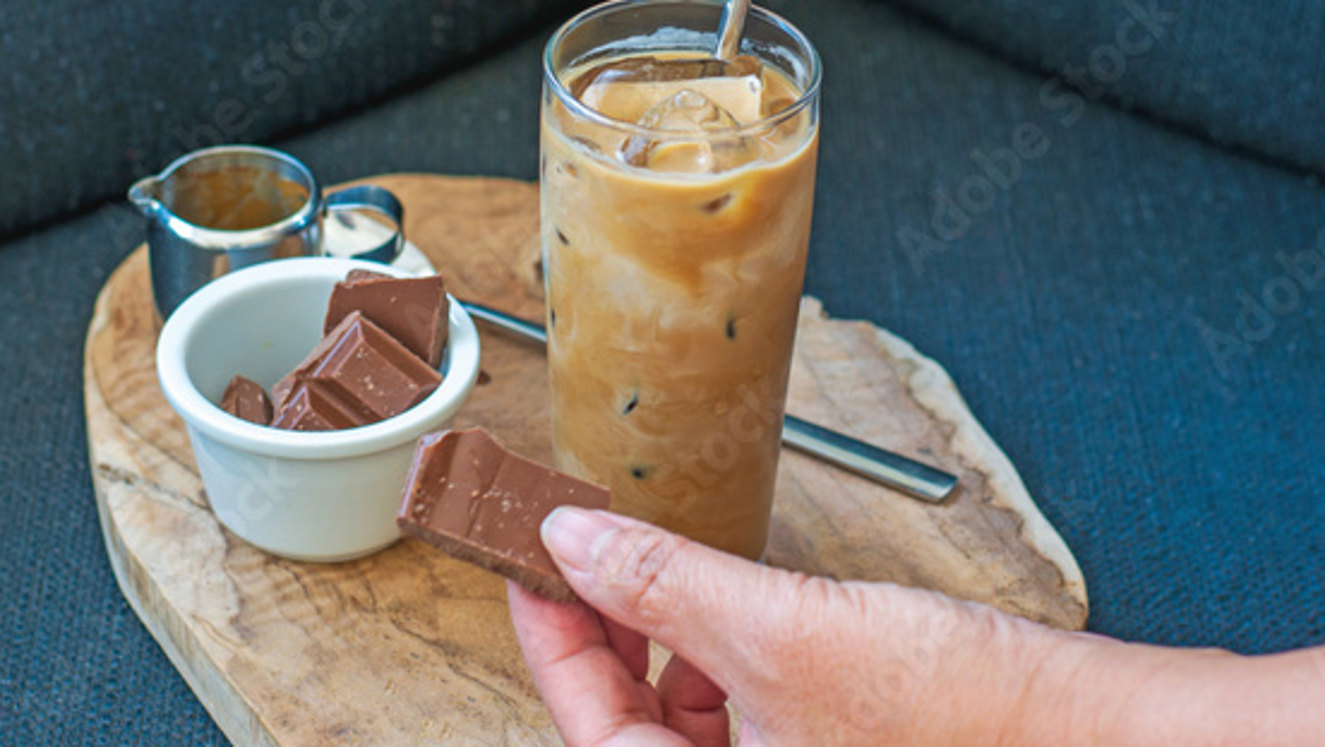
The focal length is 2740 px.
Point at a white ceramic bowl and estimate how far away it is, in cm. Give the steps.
Position in the image: (296, 462)
Edge pixels: (212, 284), (380, 548)
Size in pixels = sqrt((380 - 212)**2 + (548 - 284)**2) = 313 px
True size ~ 8.2 cm
Distance = focal length * true size / size in pixels = 2740 * 8.2 / 313 = 71.8 cm
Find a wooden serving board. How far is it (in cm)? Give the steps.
Position in the image: (435, 630)
Edge pixels: (162, 644), (1026, 500)
Size in pixels = sqrt((1026 - 162)**2 + (644 - 500)**2) = 876 px
True size ~ 22.7 cm
Distance = focal length * true size / size in pixels = 2740 * 22.7 / 876 = 71.0 cm
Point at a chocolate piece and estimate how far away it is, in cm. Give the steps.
Position in the image: (490, 508)
Edge pixels: (414, 469), (572, 592)
Size in pixels = sqrt((572 - 414)**2 + (592 - 469)**2) = 200 px
True size ~ 4.7 cm
Distance = focal length * true size / size in pixels = 2740 * 4.7 / 200 = 64.4 cm
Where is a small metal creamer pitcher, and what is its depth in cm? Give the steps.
Position in the image: (246, 217)
Edge pixels: (150, 226), (397, 202)
Size in pixels = sqrt((397 - 150)**2 + (226 - 202)**2) = 248 px
True size ~ 7.2 cm
Distance = focal length * true size / size in pixels = 2740 * 7.2 / 248 = 79.5 cm
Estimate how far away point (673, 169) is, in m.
0.67
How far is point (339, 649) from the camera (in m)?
0.70
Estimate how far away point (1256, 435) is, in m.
0.83
